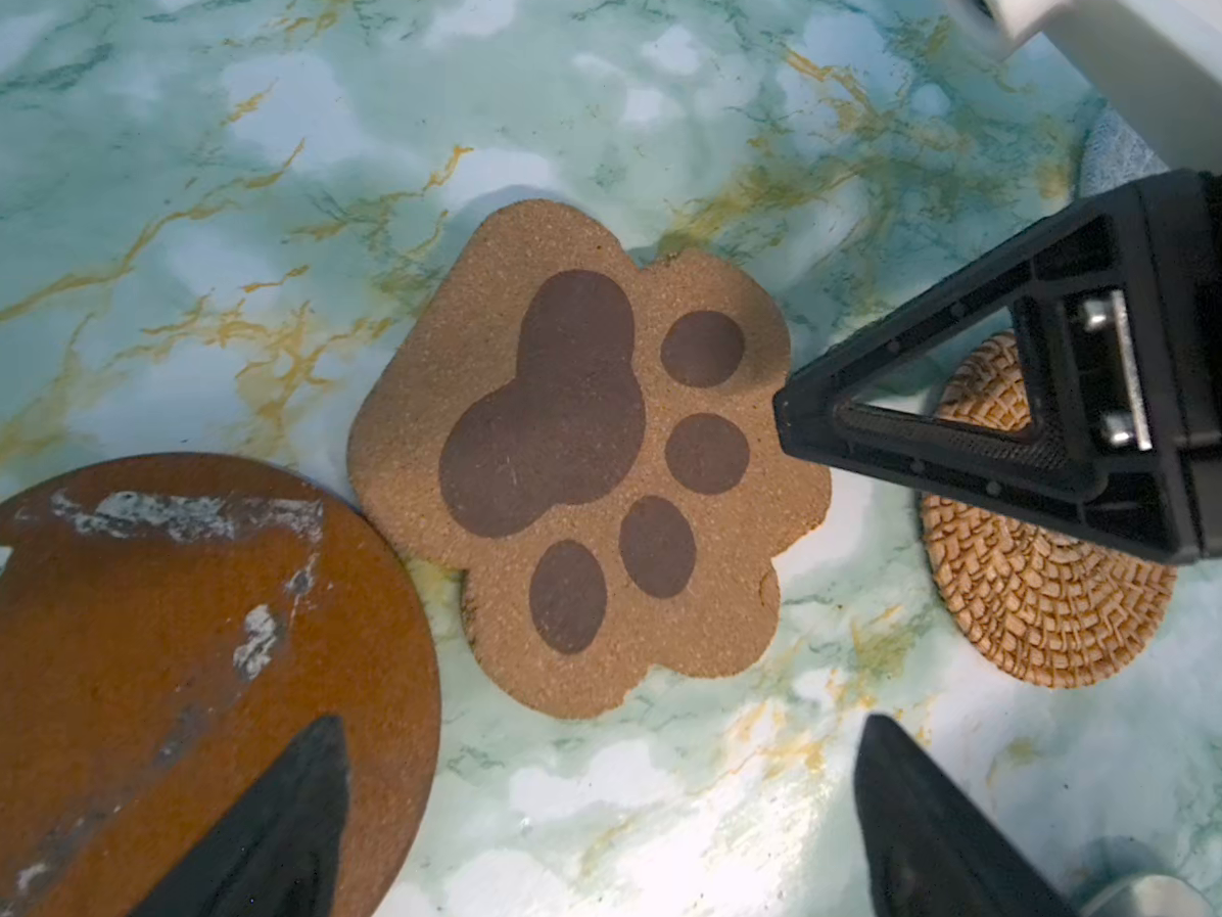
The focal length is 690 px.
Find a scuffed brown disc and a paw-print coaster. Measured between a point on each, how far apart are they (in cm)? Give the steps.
Scuffed brown disc: pixel (96, 663), depth ≈ 13.4 cm
Paw-print coaster: pixel (566, 446), depth ≈ 17.3 cm
Gap in the image plane ≈ 9.8 cm
Depth gap = 17.3 - 13.4 = 3.9 cm
Total distance = √(gap in the image plane² + depth gap²) = √(9.8² + 3.9²) = 10.5 cm
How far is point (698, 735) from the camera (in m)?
0.182
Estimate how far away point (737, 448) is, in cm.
18.7
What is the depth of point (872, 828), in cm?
8.9
